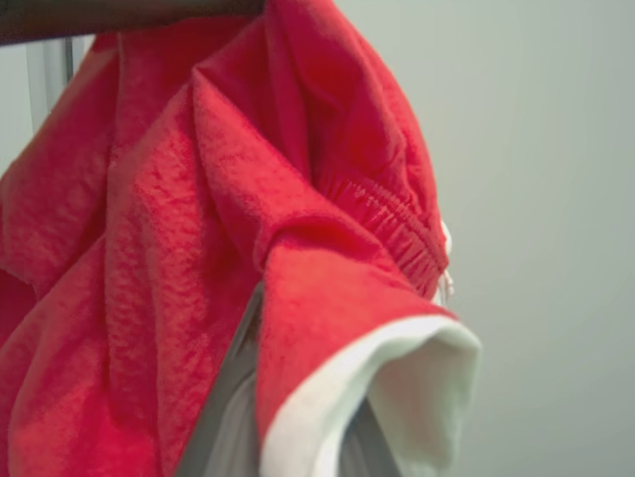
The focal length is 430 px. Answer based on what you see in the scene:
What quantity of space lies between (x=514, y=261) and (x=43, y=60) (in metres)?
0.70

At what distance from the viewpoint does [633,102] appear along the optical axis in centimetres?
49.0

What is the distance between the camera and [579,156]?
515mm

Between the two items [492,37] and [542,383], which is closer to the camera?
[492,37]

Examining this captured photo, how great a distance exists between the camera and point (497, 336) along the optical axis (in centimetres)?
58.2

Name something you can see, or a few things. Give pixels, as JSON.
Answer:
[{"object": "white-edged cuff", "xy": [419, 378]}]

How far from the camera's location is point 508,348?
22.90 inches

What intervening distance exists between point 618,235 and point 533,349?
0.17 m

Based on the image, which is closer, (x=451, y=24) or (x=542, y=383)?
(x=451, y=24)

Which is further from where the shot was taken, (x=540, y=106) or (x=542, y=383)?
(x=542, y=383)

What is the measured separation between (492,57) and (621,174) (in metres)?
0.20

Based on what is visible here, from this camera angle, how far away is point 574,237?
1.754 feet

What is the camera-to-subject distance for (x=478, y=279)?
574mm

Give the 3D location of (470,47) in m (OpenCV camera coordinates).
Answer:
(0.176, -0.222, 0.517)

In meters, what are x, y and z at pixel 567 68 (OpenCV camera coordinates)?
(0.276, -0.188, 0.499)

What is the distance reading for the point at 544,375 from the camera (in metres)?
0.58

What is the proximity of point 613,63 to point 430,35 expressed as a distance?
19.6cm

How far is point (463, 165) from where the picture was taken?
1.801 ft
